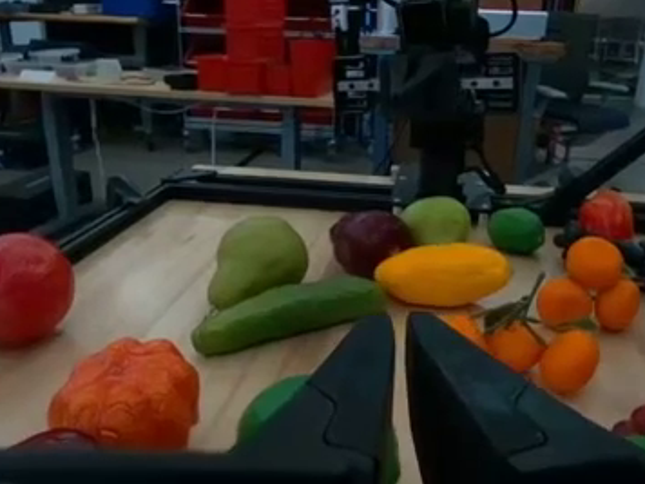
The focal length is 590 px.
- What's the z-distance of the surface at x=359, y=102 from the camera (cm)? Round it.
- 61 cm, roughly.
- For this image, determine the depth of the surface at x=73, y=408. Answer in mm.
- Roughly 310 mm from the viewpoint.
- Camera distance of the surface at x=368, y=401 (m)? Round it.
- Maybe 0.07 m.
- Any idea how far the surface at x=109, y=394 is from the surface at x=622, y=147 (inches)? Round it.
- It's about 25 in.
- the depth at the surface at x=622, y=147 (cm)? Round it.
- 70 cm or so.
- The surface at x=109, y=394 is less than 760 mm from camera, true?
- Yes
